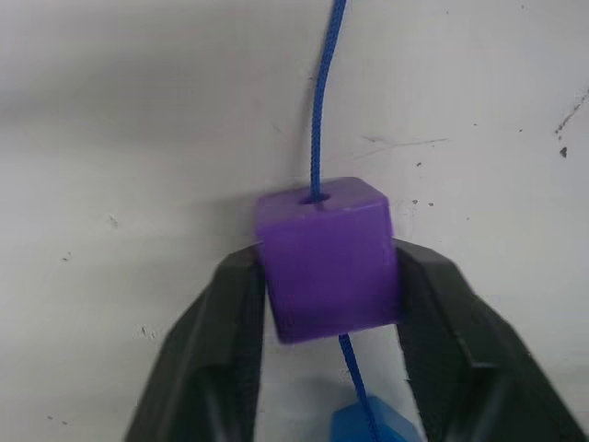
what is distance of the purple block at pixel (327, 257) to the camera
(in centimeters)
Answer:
In this image, the depth of the purple block at pixel (327, 257) is roughly 8.0 centimeters.
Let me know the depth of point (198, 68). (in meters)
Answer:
From the viewpoint of this photo, point (198, 68) is 0.094 meters away.
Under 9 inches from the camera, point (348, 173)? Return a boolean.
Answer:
true
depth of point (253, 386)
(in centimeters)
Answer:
The estimated depth of point (253, 386) from the camera is 7.6 centimeters.
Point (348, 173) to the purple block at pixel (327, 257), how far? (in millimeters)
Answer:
The vector from point (348, 173) to the purple block at pixel (327, 257) has a length of 31 millimeters.
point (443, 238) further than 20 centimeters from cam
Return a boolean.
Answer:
false
